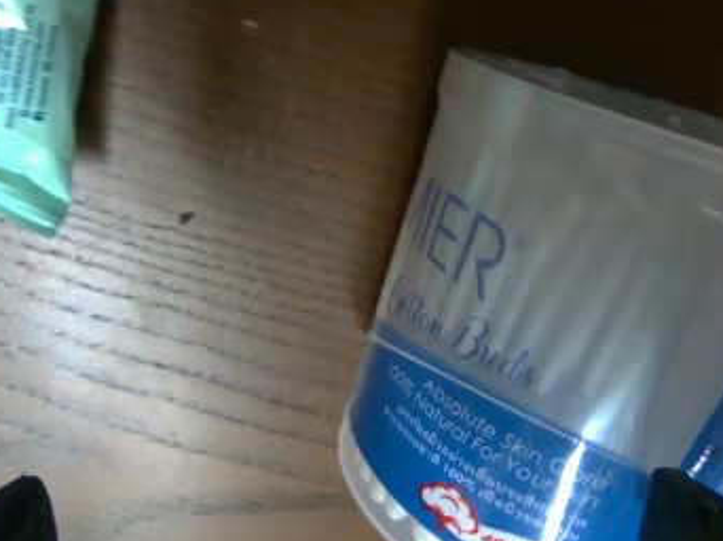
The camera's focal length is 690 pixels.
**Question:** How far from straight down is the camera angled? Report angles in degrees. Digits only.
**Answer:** 25

